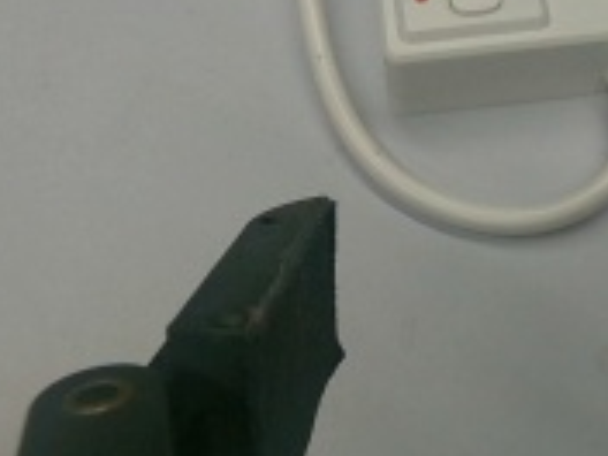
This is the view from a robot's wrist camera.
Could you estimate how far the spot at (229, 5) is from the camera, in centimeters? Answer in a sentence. Along the camera's viewing axis, the spot at (229, 5) is 23.4 cm out.
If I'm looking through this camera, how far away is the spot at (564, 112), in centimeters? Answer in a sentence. The distance from the camera to the spot at (564, 112) is 19.6 cm.
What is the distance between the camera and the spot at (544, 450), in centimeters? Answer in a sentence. Measured from the camera, the spot at (544, 450) is 16.3 cm away.
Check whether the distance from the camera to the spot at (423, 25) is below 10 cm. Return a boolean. False
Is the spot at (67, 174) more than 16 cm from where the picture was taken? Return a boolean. True
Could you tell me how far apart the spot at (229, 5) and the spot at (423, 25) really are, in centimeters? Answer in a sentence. The vector from the spot at (229, 5) to the spot at (423, 25) has a length of 7.2 cm.
